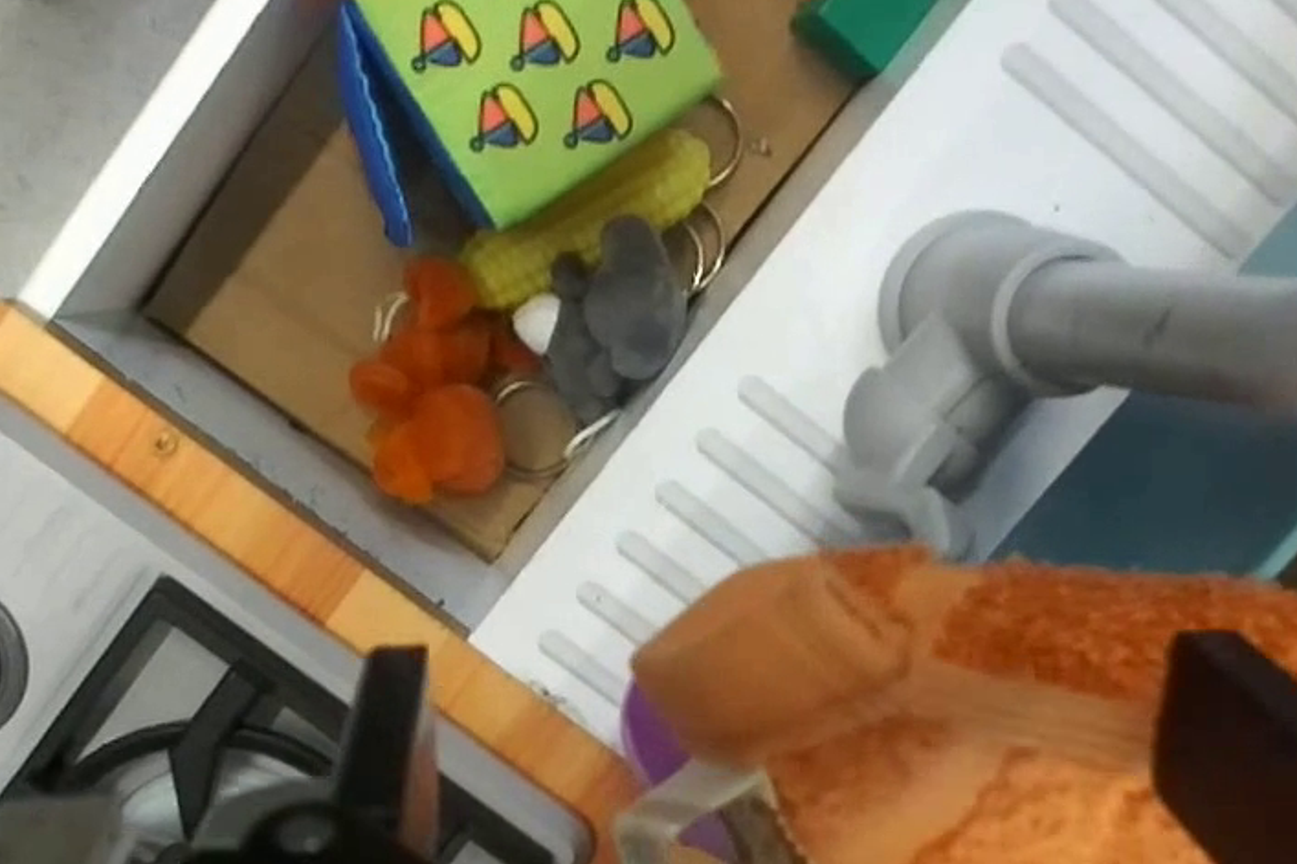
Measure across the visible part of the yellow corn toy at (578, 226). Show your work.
Physical span ~ 8.2 cm
Opposite edges: (472, 285), (710, 155)
Span in the image = sqrt((710 - 472)**2 + (285 - 155)**2) = 271 px
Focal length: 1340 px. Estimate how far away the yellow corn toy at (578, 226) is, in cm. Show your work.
Depth = focal length * physical span / span in the image = 1340 * 8.2 / 271 = 40.5 cm
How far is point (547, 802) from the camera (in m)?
0.359
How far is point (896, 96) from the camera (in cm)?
34.3
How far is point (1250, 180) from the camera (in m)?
0.343
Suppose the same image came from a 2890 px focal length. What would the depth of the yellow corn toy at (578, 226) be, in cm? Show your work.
Depth = focal length * physical span / span in the image = 2890 * 8.2 / 271 = 87.4 cm
